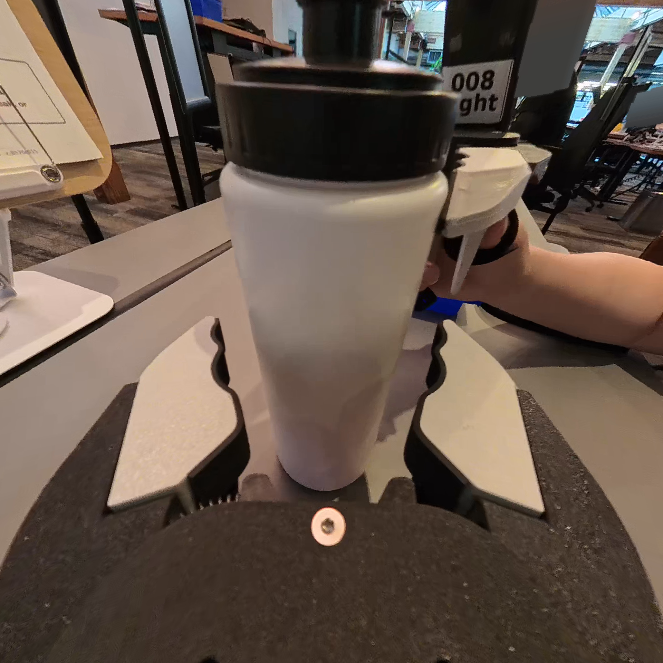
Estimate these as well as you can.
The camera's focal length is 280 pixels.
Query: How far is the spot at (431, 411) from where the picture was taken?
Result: The spot at (431, 411) lies at roughly 7.7 centimetres from the camera.
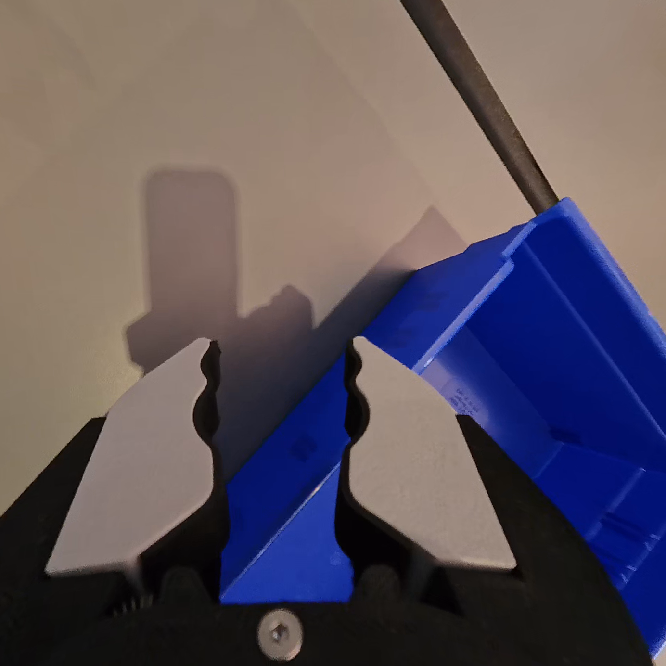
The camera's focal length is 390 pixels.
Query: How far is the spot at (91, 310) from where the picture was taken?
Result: The spot at (91, 310) lies at roughly 19.4 centimetres from the camera.
